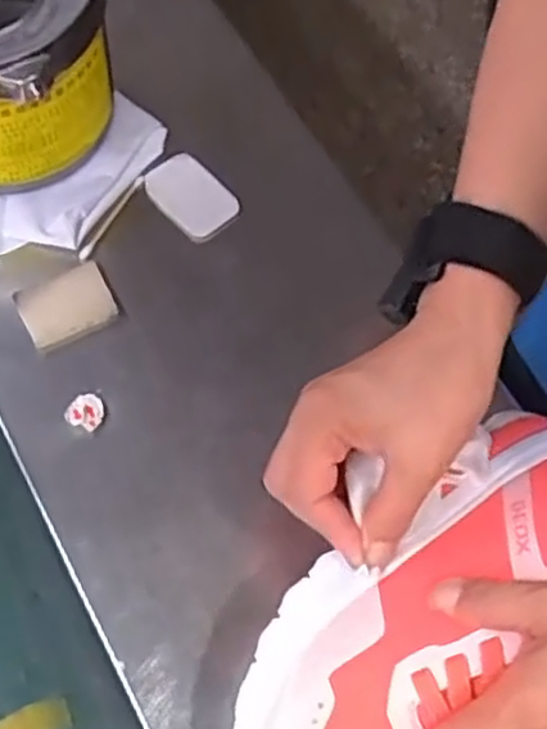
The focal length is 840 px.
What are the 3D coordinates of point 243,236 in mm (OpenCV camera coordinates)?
(-20, -81, 532)

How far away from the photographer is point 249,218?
1.757ft

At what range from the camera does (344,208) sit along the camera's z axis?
53.5 cm

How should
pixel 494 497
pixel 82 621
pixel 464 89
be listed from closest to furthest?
1. pixel 494 497
2. pixel 82 621
3. pixel 464 89

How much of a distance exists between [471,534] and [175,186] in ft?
0.941

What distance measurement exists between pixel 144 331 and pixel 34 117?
13.8cm

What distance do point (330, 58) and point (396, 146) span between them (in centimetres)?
34.5

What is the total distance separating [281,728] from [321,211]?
314 mm

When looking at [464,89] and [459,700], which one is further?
[464,89]

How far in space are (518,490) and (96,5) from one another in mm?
336

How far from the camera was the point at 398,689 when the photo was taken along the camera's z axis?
0.350 meters

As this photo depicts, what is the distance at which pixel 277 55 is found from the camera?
5.647ft

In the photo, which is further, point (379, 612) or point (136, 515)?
point (136, 515)

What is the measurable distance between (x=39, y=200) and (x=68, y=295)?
0.071 meters

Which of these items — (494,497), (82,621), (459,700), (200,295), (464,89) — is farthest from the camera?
(464,89)

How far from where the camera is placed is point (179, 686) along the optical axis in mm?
410

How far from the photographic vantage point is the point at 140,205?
1.745 feet

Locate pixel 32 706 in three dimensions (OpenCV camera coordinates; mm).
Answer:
(-126, 179, 421)

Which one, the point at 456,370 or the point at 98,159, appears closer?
the point at 456,370

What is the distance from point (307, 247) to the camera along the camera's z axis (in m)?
0.530

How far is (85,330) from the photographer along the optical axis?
48.6 cm

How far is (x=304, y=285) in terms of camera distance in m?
0.520

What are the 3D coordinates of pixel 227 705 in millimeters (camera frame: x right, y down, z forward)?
(-23, 169, 411)
